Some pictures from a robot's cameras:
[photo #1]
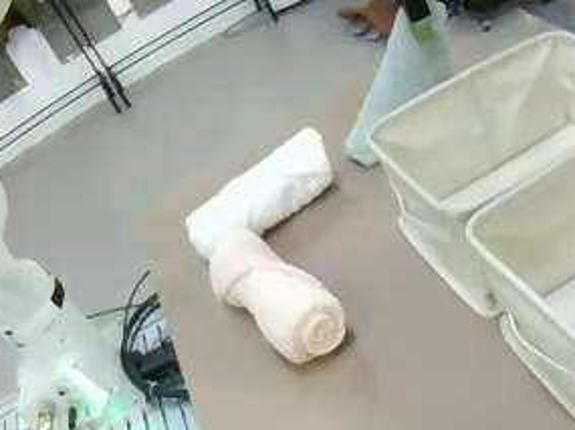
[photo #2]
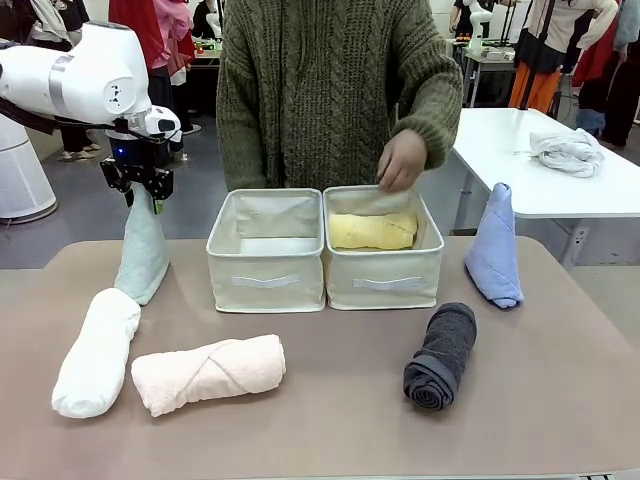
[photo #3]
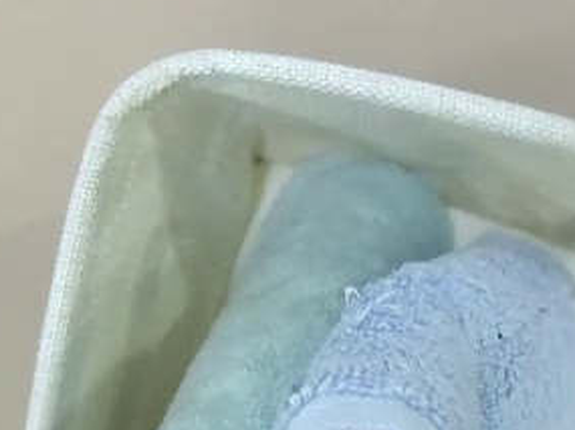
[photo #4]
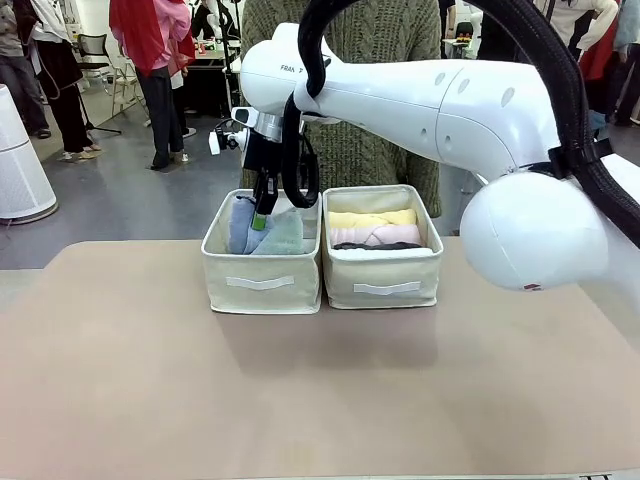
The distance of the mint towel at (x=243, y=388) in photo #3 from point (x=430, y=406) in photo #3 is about 0.10 metres.
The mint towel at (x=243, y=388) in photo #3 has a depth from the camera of 0.20 metres.
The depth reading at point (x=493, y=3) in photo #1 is 3.14 metres.
